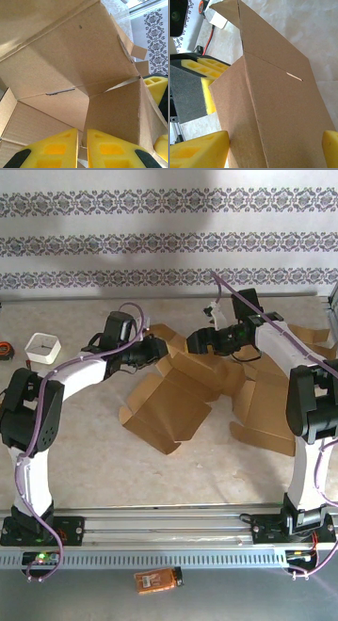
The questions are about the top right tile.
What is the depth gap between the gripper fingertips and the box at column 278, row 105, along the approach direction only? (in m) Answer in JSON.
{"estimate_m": 0.014}
